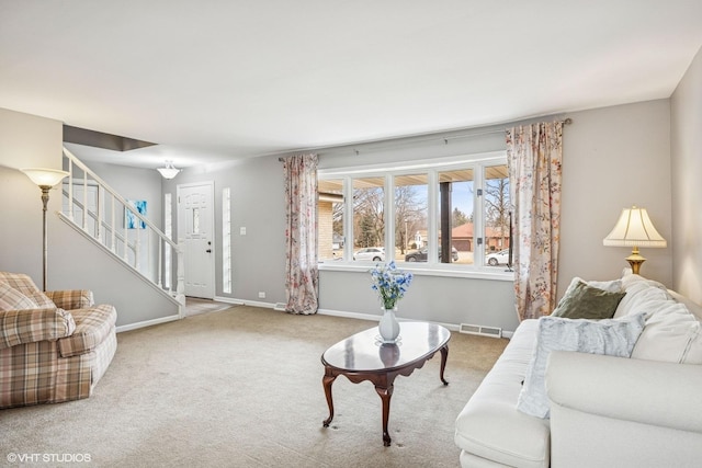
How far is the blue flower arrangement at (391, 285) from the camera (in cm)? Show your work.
Opposite edges: (391, 261), (391, 309)
True span ≈ 32.5 cm
Span in pixels = 309 - 261 = 48 px
Focal length ≈ 400 px
Depth = focal length × true span / span in pixels = 400 × 32.5 / 48 = 270.8 cm
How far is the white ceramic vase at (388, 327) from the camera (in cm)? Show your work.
Opposite edges: (389, 308), (389, 343)
True span ≈ 23.2 cm
Span in pixels = 343 - 308 = 35 px
Depth = focal length × true span / span in pixels = 400 × 23.2 / 35 = 265.1 cm
